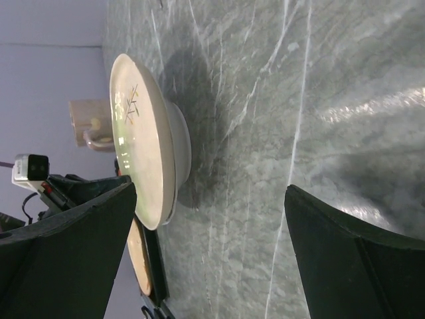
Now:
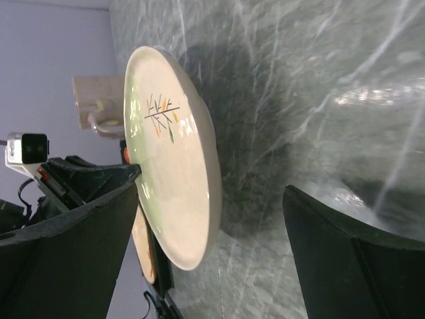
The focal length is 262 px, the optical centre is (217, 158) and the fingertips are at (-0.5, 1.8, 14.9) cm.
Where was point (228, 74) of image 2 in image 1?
[194, 82]
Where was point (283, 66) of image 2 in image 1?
[228, 68]
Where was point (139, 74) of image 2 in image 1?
[120, 80]
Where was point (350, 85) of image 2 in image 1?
[266, 72]
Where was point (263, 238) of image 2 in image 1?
[230, 211]
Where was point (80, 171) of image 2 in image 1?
[78, 183]
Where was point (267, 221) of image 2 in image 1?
[231, 195]
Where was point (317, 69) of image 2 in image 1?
[247, 65]
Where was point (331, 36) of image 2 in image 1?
[252, 41]
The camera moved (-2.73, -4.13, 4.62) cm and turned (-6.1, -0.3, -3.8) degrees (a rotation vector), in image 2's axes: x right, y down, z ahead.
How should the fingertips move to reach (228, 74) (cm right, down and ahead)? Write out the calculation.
Match in image 1: (194, 82)
Lens distortion: small
Without the rotation = (194, 82) rotated by (6.1, 0.3, 3.8) degrees = (201, 49)
Shift in x = 201 - 228 = -27 px
Pixels from centre = 201 - 217 = -16 px
Depth = (focal length * move right - pixels from centre * move ahead) / shift = (262 * (-2.73) - (-16) * 4.62) / (-27) = (-715.26 - (-73.92)) / (-27) = -641.34 / (-27) = 23.8 cm
Right of the camera = (x - centre x) * depth / focal length = (228 - 217) * 23.8 / 262 = 1.0 cm
Down from the camera = (y - centre y) * depth / focal length = (74 - 158) * 23.8 / 262 = -7.6 cm
From the fingertips = (right, down, depth) - fingertips = (1.0, -7.6, 23.8) - (-0.5, 1.8, 14.9) = (1.5, -9.4, 8.9) cm
Between the fingers? no
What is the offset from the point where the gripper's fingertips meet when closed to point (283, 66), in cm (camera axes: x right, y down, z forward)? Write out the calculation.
Match in image 1: (228, 68)
Lens distortion: small
Without the rotation = (228, 68) rotated by (6.1, 0.3, 3.8) degrees = (237, 37)
Shift in x = 237 - 283 = -46 px
Pixels from centre = 237 - 217 = 20 px
Depth = (focal length * move right - pixels from centre * move ahead) / shift = (262 * (-2.73) - 20 * 4.62) / (-46) = (-715.26 - 92.4) / (-46) = -807.66 / (-46) = 17.6 cm
Right of the camera = (x - centre x) * depth / focal length = (283 - 217) * 17.6 / 262 = 4.4 cm
Down from the camera = (y - centre y) * depth / focal length = (66 - 158) * 17.6 / 262 = -6.2 cm
From the fingertips = (right, down, depth) - fingertips = (4.4, -6.2, 17.6) - (-0.5, 1.8, 14.9) = (4.9, -8.0, 2.7) cm
Between the fingers? no
